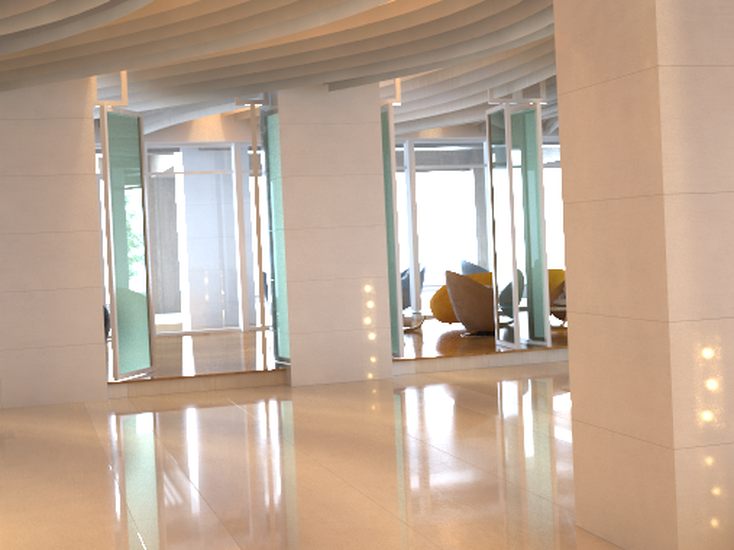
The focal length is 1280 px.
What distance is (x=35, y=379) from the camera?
591 inches

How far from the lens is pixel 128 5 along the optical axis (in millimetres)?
9908

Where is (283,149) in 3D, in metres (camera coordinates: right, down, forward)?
(-0.98, -1.49, 15.40)

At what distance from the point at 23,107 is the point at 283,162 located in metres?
2.95

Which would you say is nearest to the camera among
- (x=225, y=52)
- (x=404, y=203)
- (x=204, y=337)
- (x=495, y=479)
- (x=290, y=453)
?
(x=495, y=479)

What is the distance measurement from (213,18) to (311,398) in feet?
14.9

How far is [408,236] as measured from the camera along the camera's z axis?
23.8 m

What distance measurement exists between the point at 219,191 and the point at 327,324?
26.0 ft

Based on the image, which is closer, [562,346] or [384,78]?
[384,78]

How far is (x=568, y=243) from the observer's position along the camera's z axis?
7.29 m

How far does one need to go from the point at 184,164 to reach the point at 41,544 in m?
15.4

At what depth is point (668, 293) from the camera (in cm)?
615

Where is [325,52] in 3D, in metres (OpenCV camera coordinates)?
(-0.44, -2.40, 13.94)

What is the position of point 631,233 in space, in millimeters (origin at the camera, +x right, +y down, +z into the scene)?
(1358, -212, 6493)

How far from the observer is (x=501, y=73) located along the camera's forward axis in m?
16.0

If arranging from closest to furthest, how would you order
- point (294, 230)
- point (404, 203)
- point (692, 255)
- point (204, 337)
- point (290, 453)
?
point (692, 255) < point (290, 453) < point (294, 230) < point (204, 337) < point (404, 203)

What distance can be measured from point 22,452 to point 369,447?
3.13 m

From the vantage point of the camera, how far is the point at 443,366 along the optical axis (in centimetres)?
1627

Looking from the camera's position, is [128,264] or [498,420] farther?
[128,264]

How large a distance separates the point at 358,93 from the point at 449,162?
8.53 meters

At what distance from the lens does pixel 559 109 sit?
7308 mm

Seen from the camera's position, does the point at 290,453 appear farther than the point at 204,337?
No

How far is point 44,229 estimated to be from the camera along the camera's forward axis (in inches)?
591
